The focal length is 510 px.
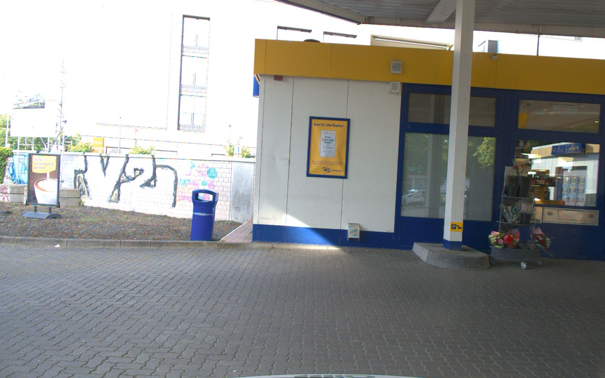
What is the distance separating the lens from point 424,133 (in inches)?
368

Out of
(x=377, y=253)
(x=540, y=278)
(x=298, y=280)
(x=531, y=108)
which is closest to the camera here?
(x=298, y=280)

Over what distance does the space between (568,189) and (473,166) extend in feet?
8.81

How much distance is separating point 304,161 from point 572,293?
4.70 metres

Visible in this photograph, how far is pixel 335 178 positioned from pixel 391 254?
163 centimetres

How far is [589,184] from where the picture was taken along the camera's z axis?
964cm

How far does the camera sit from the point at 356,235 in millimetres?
9128

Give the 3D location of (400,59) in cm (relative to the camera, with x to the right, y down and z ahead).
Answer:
(168, -218, 916)

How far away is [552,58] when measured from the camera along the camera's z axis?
30.0ft

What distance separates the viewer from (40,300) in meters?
5.86

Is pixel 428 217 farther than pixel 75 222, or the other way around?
pixel 75 222

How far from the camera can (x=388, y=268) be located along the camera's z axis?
7704 millimetres

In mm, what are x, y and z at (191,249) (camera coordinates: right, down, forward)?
(-2051, 1079, 8999)

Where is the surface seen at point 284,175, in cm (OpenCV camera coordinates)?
(-42, -19, 930)

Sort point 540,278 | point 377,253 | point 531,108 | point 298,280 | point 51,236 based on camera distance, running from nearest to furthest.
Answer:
1. point 298,280
2. point 540,278
3. point 377,253
4. point 51,236
5. point 531,108

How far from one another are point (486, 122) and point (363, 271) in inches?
152

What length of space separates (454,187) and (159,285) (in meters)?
4.82

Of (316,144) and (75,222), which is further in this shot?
(75,222)

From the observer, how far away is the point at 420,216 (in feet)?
30.6

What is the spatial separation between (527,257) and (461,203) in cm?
128

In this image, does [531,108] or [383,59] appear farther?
[531,108]

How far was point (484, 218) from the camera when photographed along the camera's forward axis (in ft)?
30.7

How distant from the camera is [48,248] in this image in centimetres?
929
